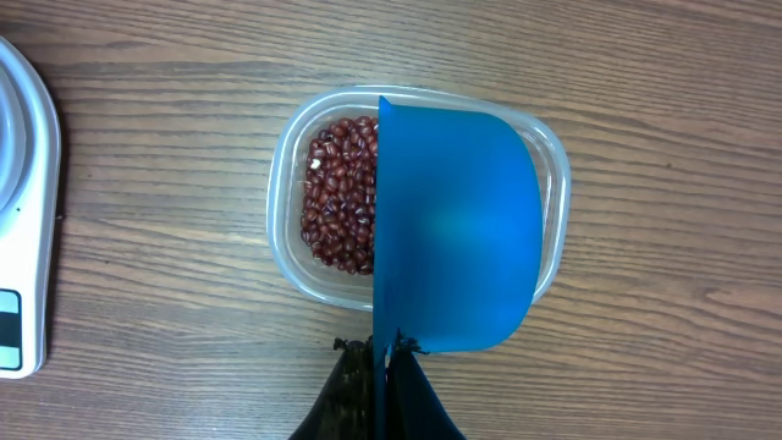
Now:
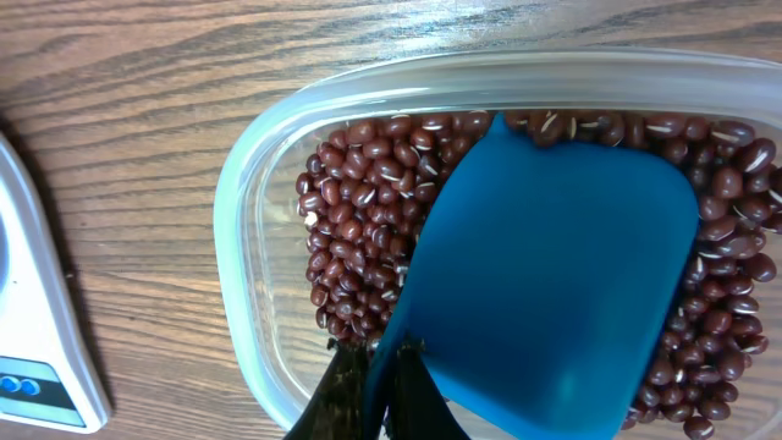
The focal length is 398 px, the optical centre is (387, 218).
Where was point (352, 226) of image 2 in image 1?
[341, 169]
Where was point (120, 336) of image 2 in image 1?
[87, 280]
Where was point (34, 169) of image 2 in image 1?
[63, 126]
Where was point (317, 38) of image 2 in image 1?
[315, 79]
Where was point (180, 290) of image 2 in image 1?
[165, 237]
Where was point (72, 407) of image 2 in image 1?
[17, 343]
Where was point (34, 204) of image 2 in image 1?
[59, 150]
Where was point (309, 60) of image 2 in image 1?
[308, 90]
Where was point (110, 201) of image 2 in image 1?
[125, 159]
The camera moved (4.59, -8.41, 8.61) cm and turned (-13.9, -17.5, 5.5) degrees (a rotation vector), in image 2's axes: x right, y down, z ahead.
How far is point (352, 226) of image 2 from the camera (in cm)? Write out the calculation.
In image 1: (341, 169)
Lens distortion: small
With the camera's turn undone = (341, 169) rotated by (13.9, 17.5, -5.5) degrees = (455, 63)
Shift in y = 63 - 226 = -163 px
Pixels from centre = 63 - 218 = -155 px
Depth = (focal length * move down - pixels from centre * move ahead) / shift = (398 * (-8.41) - (-155) * 8.61) / (-163) = (-3347.18 - (-1334.55)) / (-163) = -2012.63 / (-163) = 12.3 cm
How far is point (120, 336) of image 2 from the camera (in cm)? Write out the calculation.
In image 1: (87, 280)
Lens distortion: small
With the camera's turn undone = (87, 280) rotated by (13.9, 17.5, -5.5) degrees = (250, 199)
Shift in y = 199 - 336 = -137 px
Pixels from centre = 199 - 218 = -19 px
Depth = (focal length * move down - pixels from centre * move ahead) / shift = (398 * (-8.41) - (-19) * 8.61) / (-137) = (-3347.18 - (-163.59)) / (-137) = -3183.59 / (-137) = 23.2 cm
